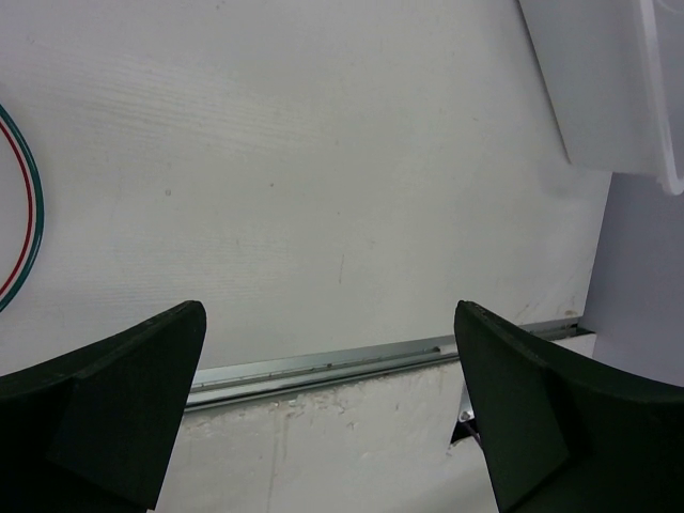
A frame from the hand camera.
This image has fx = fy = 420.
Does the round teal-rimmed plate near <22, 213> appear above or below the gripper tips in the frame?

Above.

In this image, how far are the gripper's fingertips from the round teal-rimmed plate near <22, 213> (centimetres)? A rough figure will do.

23 centimetres.

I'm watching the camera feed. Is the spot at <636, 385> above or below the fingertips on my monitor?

Below.

